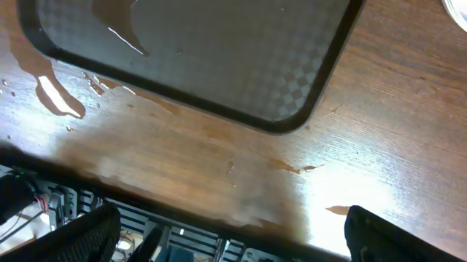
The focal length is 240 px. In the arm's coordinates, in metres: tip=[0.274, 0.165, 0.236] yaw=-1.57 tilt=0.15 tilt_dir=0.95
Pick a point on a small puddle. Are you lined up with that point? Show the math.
Small puddle: pixel (54, 94)
Spot straight below the gripper: (255, 96)
Gap right in the picture ≈ -0.318 m
Gap up in the picture ≈ -0.008 m
Picture right, in the arm's axes = (cos(yaw), sin(yaw)) = (cos(-1.57), sin(-1.57)) = (0.001, -1.000)
Picture up, in the arm's axes = (-sin(yaw), cos(yaw)) = (1.000, 0.001)
Move = gap right × picture right + gap up × picture up = -0.318 × (0.001, -1.000) + (-0.008) × (1.000, 0.001) = (-0.008, 0.318) m
Goal = tip + move = (0.274, 0.165) + (-0.008, 0.318) = (0.266, 0.483) m
Length of the move = √((-0.008)² + 0.318²) = 0.318 m
Lined up (within 0.02 m)? 0.318 ≥ 0.02, so no
